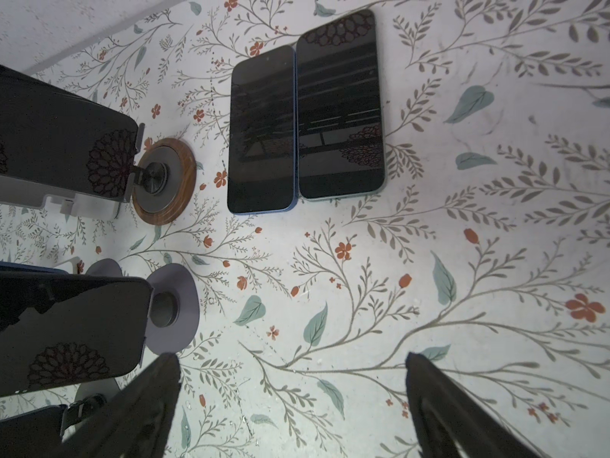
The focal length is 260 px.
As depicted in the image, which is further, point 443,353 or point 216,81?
point 216,81

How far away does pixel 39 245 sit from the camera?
36.1 cm

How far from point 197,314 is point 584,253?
0.937ft

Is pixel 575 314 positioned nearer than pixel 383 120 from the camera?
Yes

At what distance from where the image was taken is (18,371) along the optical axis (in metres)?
0.154

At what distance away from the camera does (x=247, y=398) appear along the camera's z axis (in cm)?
21.6

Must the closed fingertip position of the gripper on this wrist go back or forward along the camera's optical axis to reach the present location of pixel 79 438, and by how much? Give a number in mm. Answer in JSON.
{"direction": "back", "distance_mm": 39}

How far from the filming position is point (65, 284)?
6.47 inches

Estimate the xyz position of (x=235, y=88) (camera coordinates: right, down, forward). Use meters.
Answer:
(-0.071, -0.132, 0.251)

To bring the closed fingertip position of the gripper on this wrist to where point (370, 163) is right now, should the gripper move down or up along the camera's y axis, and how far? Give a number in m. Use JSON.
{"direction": "up", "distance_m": 0.094}

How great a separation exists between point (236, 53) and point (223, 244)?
0.193 meters

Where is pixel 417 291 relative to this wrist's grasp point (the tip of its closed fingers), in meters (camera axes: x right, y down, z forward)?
(0.083, -0.008, 0.086)

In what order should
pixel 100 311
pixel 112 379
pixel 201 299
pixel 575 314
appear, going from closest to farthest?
pixel 575 314
pixel 100 311
pixel 201 299
pixel 112 379

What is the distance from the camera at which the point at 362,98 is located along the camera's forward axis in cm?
20.4

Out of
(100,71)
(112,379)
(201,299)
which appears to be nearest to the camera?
(201,299)

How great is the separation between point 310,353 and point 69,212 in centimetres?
32.3

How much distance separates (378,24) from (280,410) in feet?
1.007

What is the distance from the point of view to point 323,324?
202mm

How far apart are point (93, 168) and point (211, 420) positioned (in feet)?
0.742

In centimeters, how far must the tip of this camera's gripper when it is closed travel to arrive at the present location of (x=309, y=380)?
12.2

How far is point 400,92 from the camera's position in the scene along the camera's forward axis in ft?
0.663

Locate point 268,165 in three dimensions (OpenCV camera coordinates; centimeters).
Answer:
(-3.4, -5.4, 22.8)

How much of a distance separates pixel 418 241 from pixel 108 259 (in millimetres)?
339

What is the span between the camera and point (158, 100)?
1.004 feet

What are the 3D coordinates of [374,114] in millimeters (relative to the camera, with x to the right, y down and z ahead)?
(53, -83, 198)

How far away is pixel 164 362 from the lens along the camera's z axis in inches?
3.33
